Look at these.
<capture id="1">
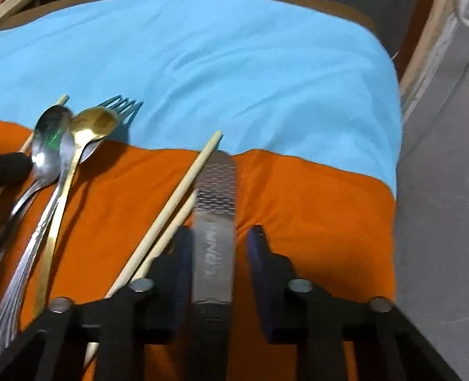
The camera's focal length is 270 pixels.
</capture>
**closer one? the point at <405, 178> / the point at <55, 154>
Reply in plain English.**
In this photo, of the point at <405, 178> and the point at <55, 154>, the one closer to the camera is the point at <55, 154>.

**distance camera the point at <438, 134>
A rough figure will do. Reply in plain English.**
The depth of the point at <438, 134> is 25 inches.

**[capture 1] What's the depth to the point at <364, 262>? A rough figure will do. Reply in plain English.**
The camera sees the point at <364, 262> at a depth of 5 inches.

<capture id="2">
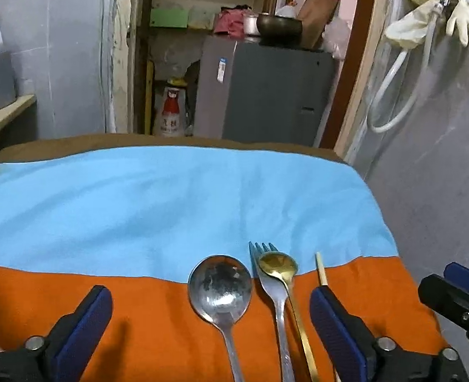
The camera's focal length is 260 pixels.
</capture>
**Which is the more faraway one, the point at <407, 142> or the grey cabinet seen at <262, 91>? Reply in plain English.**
Between the point at <407, 142> and the grey cabinet seen at <262, 91>, the more distant from the lens is the grey cabinet seen at <262, 91>.

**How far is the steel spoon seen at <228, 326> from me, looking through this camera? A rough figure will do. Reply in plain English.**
The z-distance from the camera to the steel spoon seen at <228, 326> is 6 inches.

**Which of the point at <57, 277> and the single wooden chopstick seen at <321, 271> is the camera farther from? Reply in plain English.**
Between the point at <57, 277> and the single wooden chopstick seen at <321, 271>, the greater distance from the camera belongs to the single wooden chopstick seen at <321, 271>.

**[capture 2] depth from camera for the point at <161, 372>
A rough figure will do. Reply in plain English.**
Seen from the camera, the point at <161, 372> lies at a depth of 5 inches.

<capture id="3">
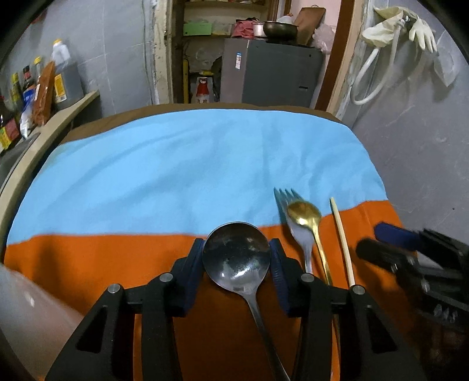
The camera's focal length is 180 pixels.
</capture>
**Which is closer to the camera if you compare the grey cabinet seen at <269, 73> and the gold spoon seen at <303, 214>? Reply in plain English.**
Comparing how far the grey cabinet seen at <269, 73> and the gold spoon seen at <303, 214> are from the camera, the nearer is the gold spoon.

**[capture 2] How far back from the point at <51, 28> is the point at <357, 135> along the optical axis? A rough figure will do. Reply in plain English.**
The offset in depth of the point at <357, 135> relative to the point at <51, 28> is 15 inches.

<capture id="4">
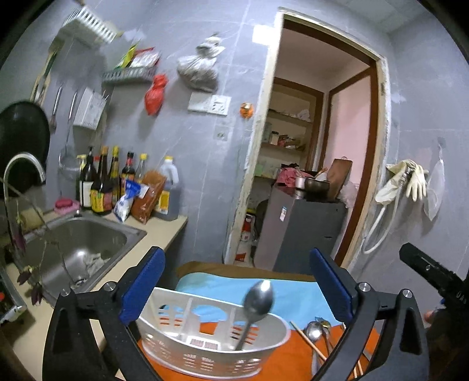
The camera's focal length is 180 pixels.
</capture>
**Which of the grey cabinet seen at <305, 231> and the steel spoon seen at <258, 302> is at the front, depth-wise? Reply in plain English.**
Looking at the grey cabinet seen at <305, 231> and the steel spoon seen at <258, 302>, the camera sits closer to the steel spoon.

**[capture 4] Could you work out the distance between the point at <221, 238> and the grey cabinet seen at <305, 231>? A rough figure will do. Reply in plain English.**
The point at <221, 238> and the grey cabinet seen at <305, 231> sit about 27 inches from each other.

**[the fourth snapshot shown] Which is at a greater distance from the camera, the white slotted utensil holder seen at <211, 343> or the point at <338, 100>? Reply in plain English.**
Of the white slotted utensil holder seen at <211, 343> and the point at <338, 100>, the camera is farther from the point at <338, 100>.

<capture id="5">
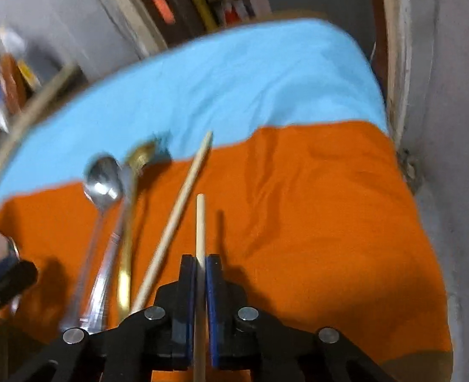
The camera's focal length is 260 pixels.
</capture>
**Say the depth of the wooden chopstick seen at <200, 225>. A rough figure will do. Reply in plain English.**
From the viewpoint of this photo, the wooden chopstick seen at <200, 225> is 5 inches away.

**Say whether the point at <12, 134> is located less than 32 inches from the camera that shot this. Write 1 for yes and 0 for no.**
1

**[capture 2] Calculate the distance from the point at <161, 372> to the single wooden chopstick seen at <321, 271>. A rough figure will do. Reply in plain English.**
The straight-line distance between the point at <161, 372> and the single wooden chopstick seen at <321, 271> is 6 inches.

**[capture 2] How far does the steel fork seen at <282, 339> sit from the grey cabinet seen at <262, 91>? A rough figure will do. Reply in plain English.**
Between the grey cabinet seen at <262, 91> and the steel fork seen at <282, 339>, the distance is 40 inches.

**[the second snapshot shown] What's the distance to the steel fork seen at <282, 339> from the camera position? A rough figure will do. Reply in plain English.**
Looking through the camera, the steel fork seen at <282, 339> is about 6 inches away.

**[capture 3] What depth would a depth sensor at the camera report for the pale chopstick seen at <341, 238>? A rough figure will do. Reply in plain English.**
From where the picture was taken, the pale chopstick seen at <341, 238> is about 5 inches away.

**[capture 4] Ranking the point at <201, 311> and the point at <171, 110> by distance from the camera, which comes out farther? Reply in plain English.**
Of the pair the point at <201, 311> and the point at <171, 110>, the one farther out is the point at <171, 110>.

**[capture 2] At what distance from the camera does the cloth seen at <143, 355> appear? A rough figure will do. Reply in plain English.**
The depth at the cloth seen at <143, 355> is 5 inches.

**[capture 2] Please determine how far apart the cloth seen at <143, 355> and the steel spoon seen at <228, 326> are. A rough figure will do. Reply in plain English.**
The vector from the cloth seen at <143, 355> to the steel spoon seen at <228, 326> has a length of 2 inches.

